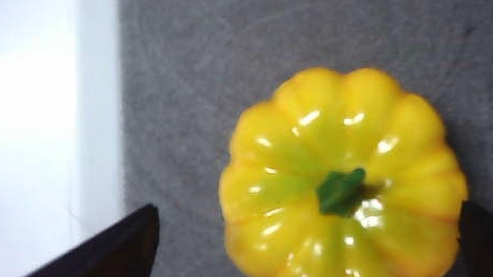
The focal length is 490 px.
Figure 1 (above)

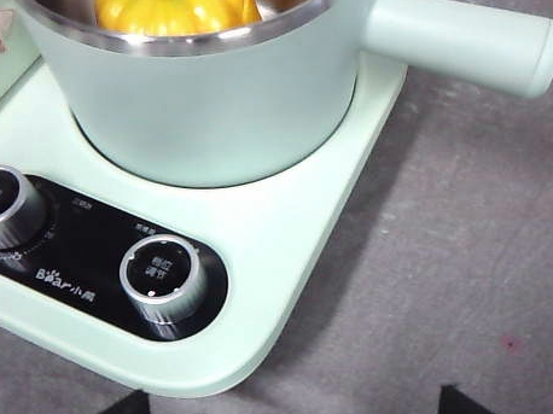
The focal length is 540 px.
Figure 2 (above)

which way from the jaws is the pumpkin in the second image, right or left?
left
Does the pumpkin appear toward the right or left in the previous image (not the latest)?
right
